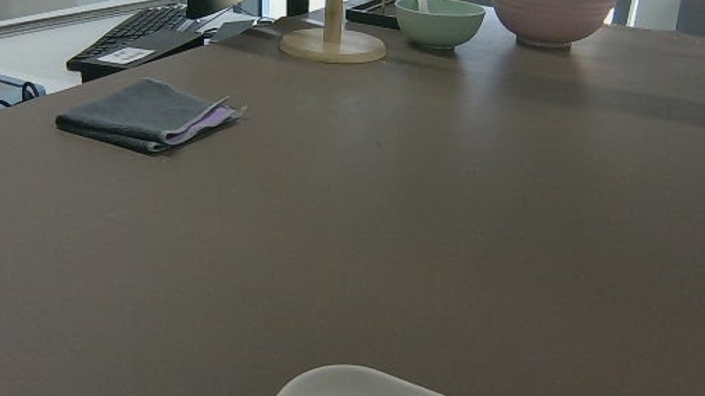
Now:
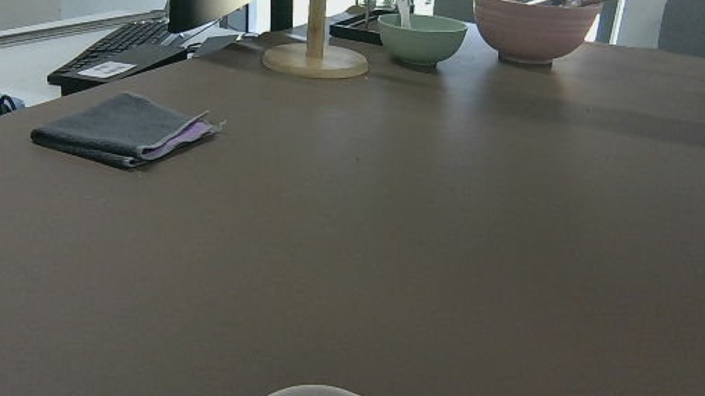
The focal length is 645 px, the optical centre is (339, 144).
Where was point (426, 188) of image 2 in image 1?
[447, 172]
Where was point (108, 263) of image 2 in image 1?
[137, 246]
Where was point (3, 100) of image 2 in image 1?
[25, 87]
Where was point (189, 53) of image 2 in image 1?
[206, 38]
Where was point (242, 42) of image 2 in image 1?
[258, 27]
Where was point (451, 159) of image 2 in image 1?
[471, 143]
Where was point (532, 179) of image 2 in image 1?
[553, 163]
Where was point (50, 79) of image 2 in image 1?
[69, 66]
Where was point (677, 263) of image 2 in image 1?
[701, 245]
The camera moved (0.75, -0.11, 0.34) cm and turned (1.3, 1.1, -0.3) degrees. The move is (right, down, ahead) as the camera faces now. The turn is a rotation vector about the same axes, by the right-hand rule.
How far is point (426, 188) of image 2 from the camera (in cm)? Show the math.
In image 1: (447, 172)
Lens distortion: small
Corrected for the turn = (447, 172) rotated by (-1.3, -1.1, 0.3) degrees = (434, 187)
Disparity in x = 434 − 426 = 8 px, too small to triangulate
Estimated depth ≈ 55.5 cm
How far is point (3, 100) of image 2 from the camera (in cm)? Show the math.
In image 1: (25, 87)
Lens distortion: small
Corrected for the turn = (25, 87) rotated by (-1.3, -1.1, 0.3) degrees = (10, 100)
Disparity in x = 10 − 3 = 7 px, too small to triangulate
Estimated depth ≈ 73.5 cm
